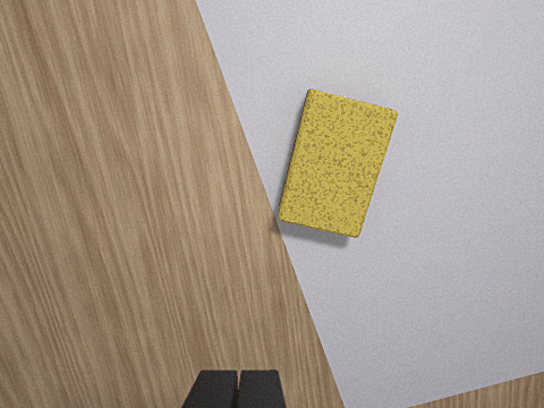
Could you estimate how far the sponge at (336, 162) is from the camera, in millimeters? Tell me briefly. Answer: In this image, the depth of the sponge at (336, 162) is roughly 277 mm.
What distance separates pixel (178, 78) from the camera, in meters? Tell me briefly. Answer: The depth of pixel (178, 78) is 0.291 m.
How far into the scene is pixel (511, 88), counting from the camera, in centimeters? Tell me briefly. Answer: The distance from the camera to pixel (511, 88) is 28.5 cm.
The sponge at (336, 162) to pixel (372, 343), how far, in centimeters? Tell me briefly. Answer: The sponge at (336, 162) and pixel (372, 343) sit about 17.9 cm from each other.
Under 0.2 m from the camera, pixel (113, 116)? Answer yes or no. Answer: no
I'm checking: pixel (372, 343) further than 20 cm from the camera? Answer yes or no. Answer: yes
